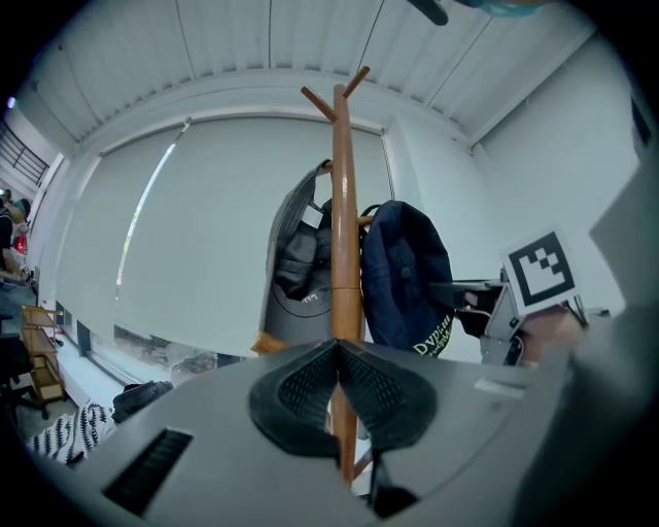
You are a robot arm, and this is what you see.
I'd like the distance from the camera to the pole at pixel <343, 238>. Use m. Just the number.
0.167

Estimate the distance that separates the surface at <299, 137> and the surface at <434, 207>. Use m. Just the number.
1.030

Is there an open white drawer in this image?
no

